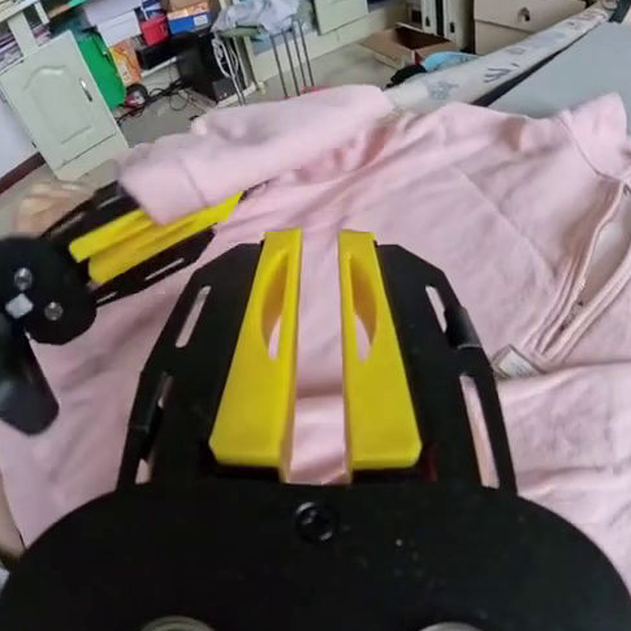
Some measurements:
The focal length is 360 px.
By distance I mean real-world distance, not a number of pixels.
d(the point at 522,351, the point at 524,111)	41.2cm
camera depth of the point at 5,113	152.7cm
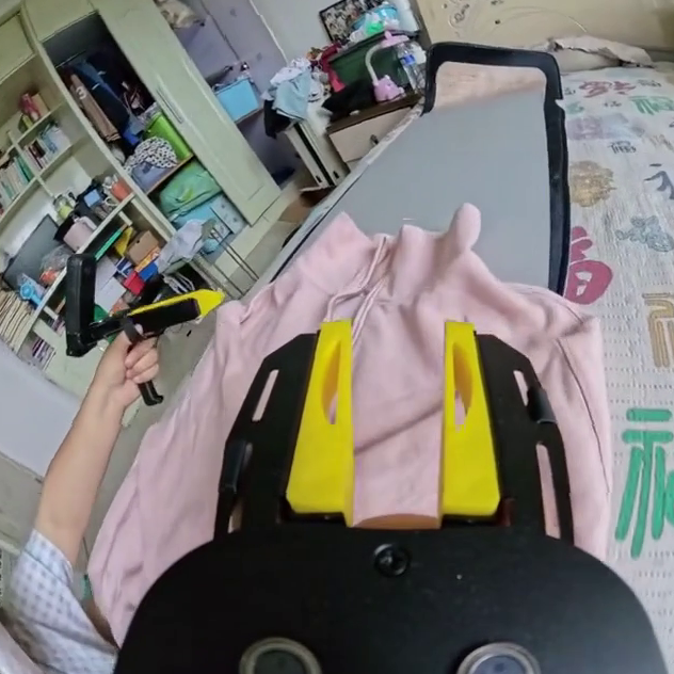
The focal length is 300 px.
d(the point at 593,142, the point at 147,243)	240.6cm
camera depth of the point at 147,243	187.5cm
